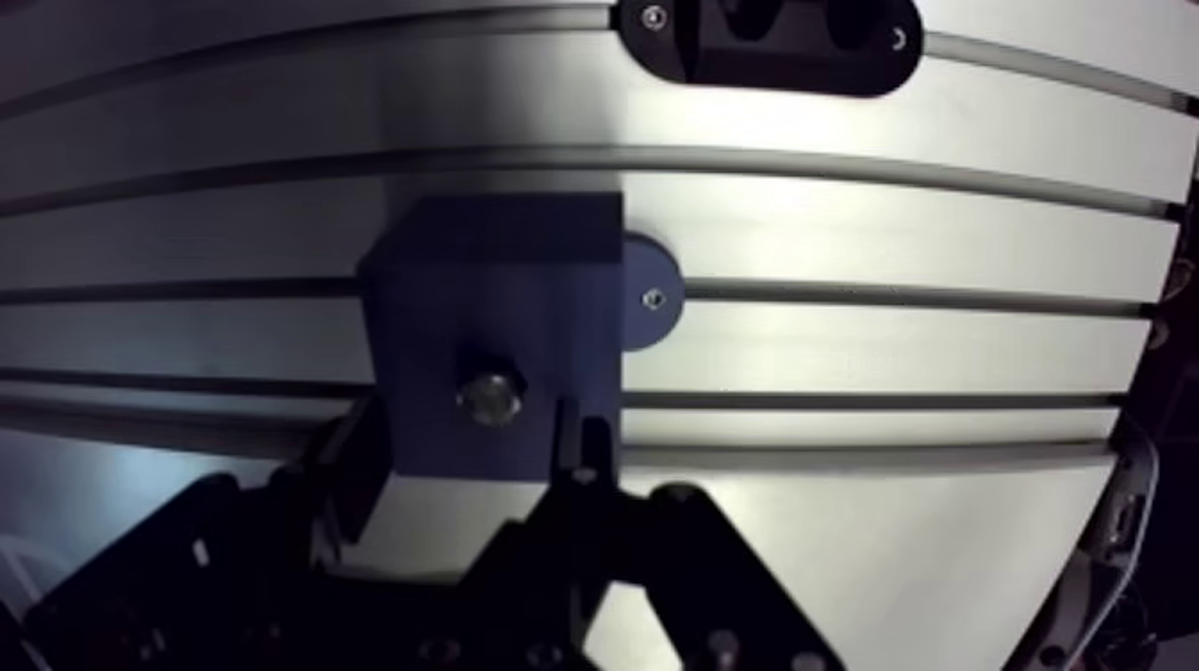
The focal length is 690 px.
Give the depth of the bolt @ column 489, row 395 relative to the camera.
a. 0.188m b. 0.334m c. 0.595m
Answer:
a.
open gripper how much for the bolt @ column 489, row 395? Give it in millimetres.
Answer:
16mm
